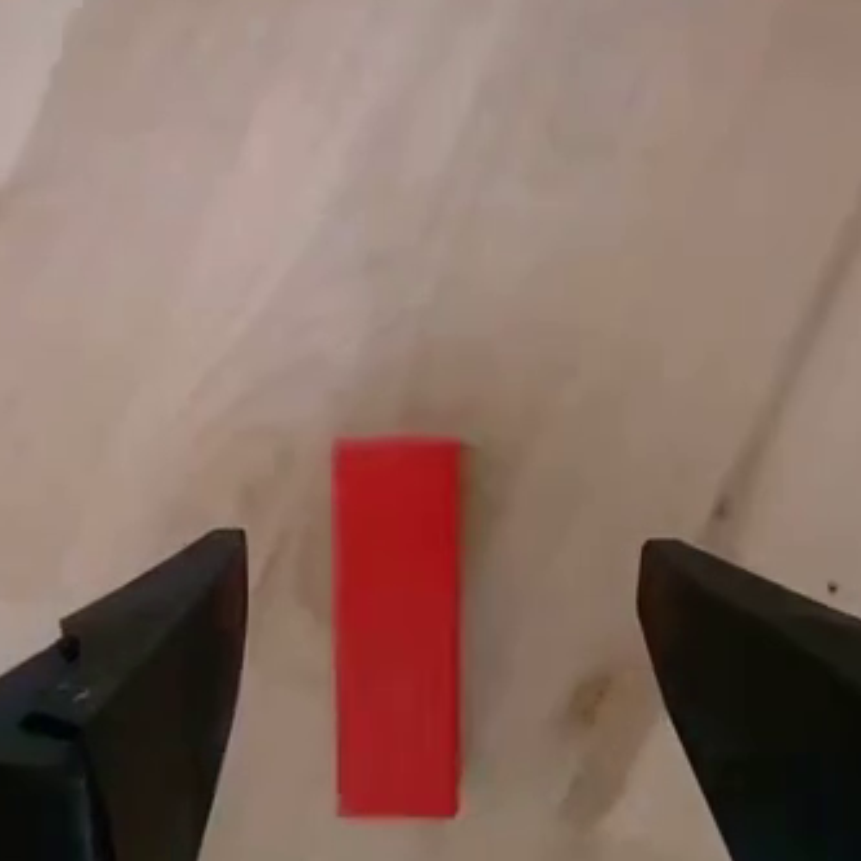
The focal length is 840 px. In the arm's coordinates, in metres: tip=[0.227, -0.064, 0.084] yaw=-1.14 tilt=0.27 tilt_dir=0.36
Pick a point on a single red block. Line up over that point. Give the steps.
Single red block: at (399, 624)
Spot straight below the gripper: (416, 492)
Error right in the picture: about -0.003 m
Error up in the picture: about -0.031 m
Picture right, in the arm's axes = (cos(yaw), sin(yaw)) = (cos(-1.14), sin(-1.14)) = (0.418, -0.909)
Picture up, in the arm's axes = (-sin(yaw), cos(yaw)) = (0.909, 0.418)
Move = error right * picture right + error up * picture up = -0.003 * (0.418, -0.909) + (-0.031) * (0.909, 0.418) = (-0.029, -0.010) m
Target = tip + move = (0.227, -0.064) + (-0.029, -0.010) = (0.198, -0.074) m
Distance to move = sqrt((-0.029)^2 + (-0.010)^2) = 0.031 m
Lined up to begin with (within 0.02 m)? 0.031 >= 0.02, so no
